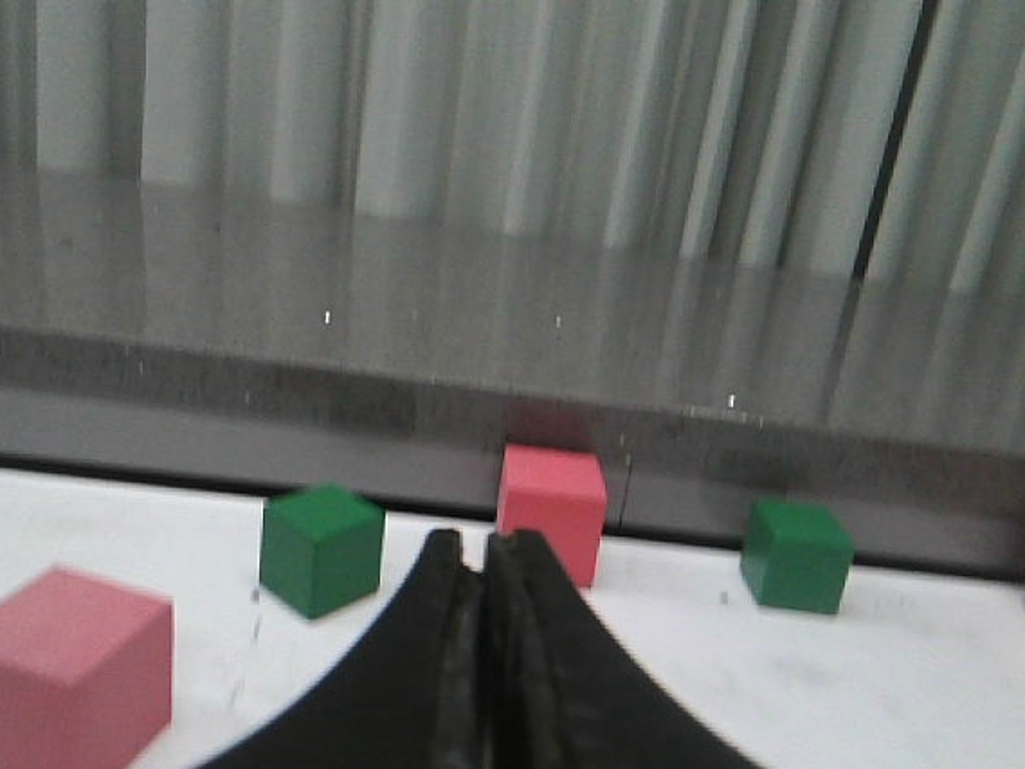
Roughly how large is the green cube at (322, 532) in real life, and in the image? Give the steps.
Physical span: about 7.3 cm
Opposite edges: (316, 617), (326, 486)
Apparent span = sqrt((326 - 316)^2 + (617 - 486)^2) = 131 px
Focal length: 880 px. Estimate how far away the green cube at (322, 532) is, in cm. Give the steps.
Depth = focal length * physical span / apparent span = 880 * 7.3 / 131 = 49.0 cm
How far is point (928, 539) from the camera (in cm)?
59.9
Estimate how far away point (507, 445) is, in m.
0.58
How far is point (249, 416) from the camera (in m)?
0.58
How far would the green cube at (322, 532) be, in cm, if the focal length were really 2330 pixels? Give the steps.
Depth = focal length * physical span / apparent span = 2330 * 7.3 / 131 = 129.8 cm
